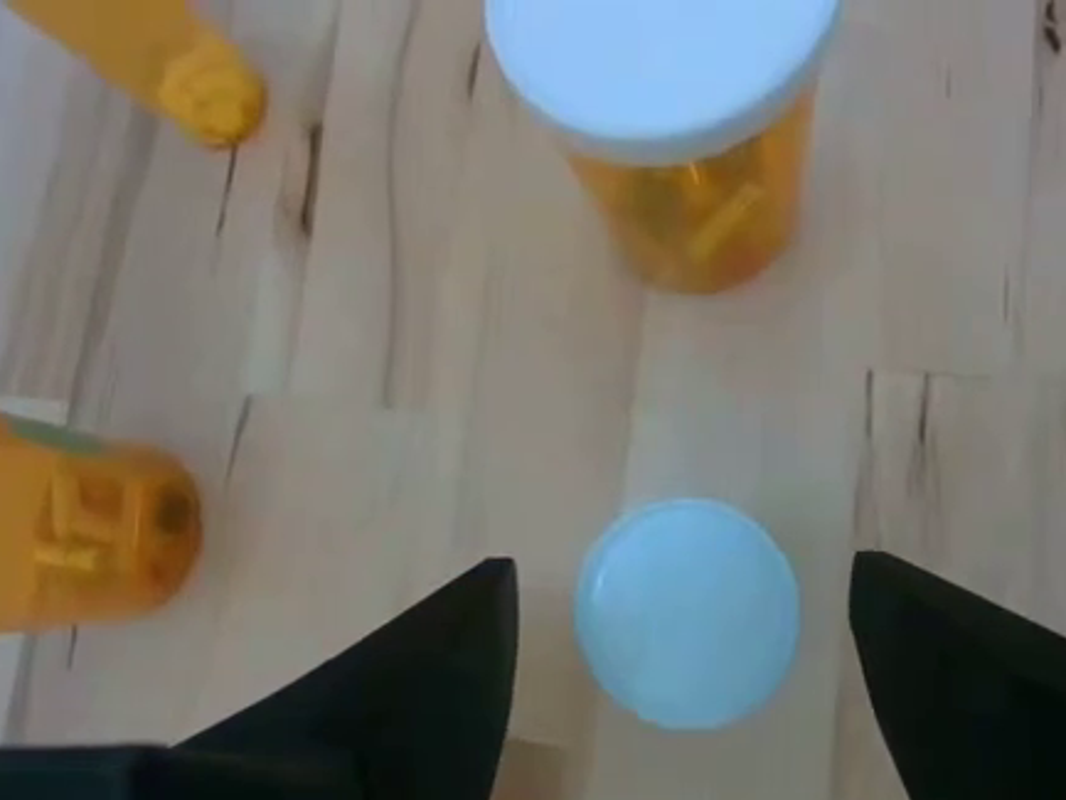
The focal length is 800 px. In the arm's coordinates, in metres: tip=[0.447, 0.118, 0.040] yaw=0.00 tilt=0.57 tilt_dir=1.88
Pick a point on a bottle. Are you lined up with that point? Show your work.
Bottle: pixel (3, 525)
Going straight down, the gripper lands at: (679, 589)
Error right in the picture ≈ -0.108 m
Error up in the picture ≈ 0.010 m
Picture right, in the arm's axes = (cos(yaw), sin(yaw)) = (cos(0.00), sin(0.00)) = (1.000, 0.000)
Picture up, in the arm's axes = (-sin(yaw), cos(yaw)) = (0.000, 1.000)
Move = error right × picture right + error up × picture up = -0.108 × (1.000, 0.000) + 0.010 × (0.000, 1.000) = (-0.108, 0.010) m
Target = tip + move = (0.447, 0.118) + (-0.108, 0.010) = (0.339, 0.128) m
Length of the move = √((-0.108)² + 0.010²) = 0.108 m
Lined up (within 0.02 m)? 0.108 ≥ 0.02, so no
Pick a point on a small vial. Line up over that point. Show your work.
Small vial: pixel (665, 82)
Going straight down, the gripper lands at: (679, 589)
Error right in the picture ≈ 0.003 m
Error up in the picture ≈ 0.056 m
Picture right, in the arm's axes = (cos(yaw), sin(yaw)) = (cos(0.00), sin(0.00)) = (1.000, 0.000)
Picture up, in the arm's axes = (-sin(yaw), cos(yaw)) = (0.000, 1.000)
Move = error right × picture right + error up × picture up = 0.003 × (1.000, 0.000) + 0.056 × (0.000, 1.000) = (0.003, 0.056) m
Target = tip + move = (0.447, 0.118) + (0.003, 0.056) = (0.450, 0.174) m
Length of the move = √(0.003² + 0.056²) = 0.056 m
Lined up before moving (within 0.02 m)? 0.056 ≥ 0.02, so no
